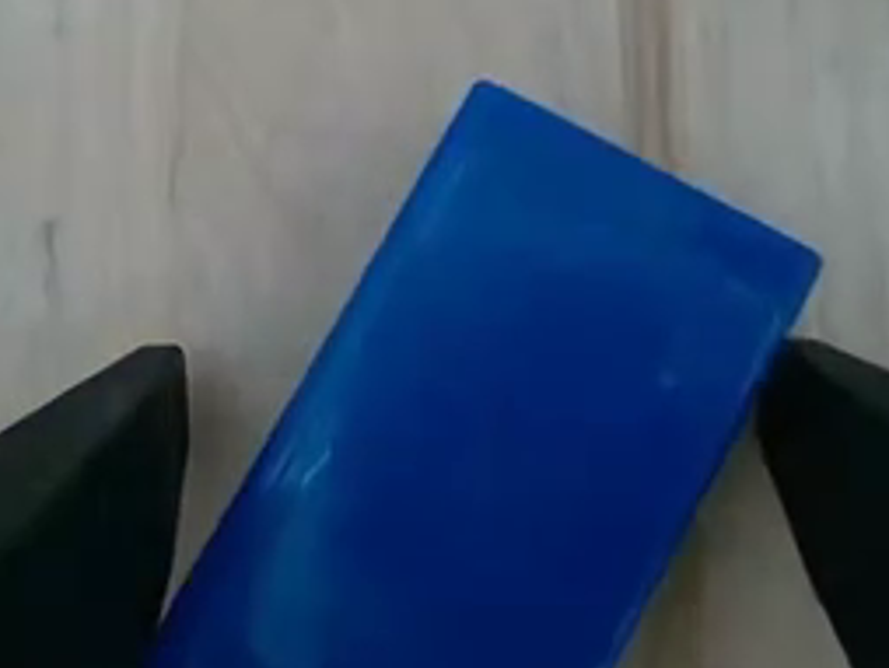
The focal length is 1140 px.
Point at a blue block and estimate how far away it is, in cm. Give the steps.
Pixel: (425, 575)
Endpoints: (302, 389), (656, 580)
Size in pixels = √((656 - 302)² + (580 - 389)²) = 402 px
Real size ≈ 3.3 cm
Distance = focal length × real size / size in pixels = 1140 × 3.3 / 402 = 9.4 cm
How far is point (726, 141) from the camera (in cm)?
11.1
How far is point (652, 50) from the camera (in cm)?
11.2
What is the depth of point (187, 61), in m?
0.115
